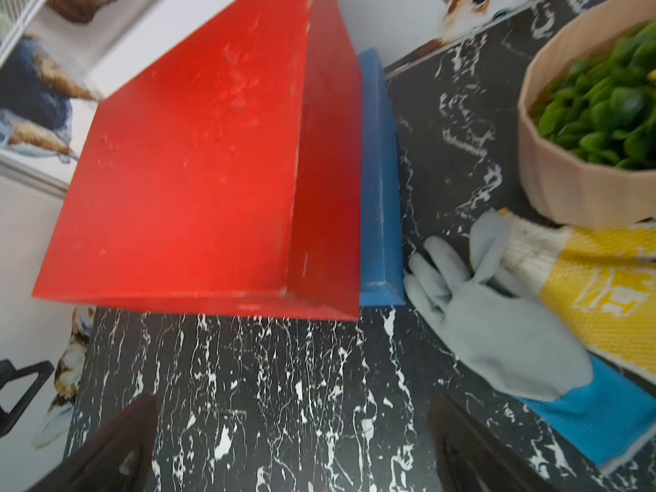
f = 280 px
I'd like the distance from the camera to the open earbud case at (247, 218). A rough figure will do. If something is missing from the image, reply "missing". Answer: missing
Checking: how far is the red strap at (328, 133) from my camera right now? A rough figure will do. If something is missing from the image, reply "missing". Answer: missing
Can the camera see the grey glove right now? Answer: Yes.
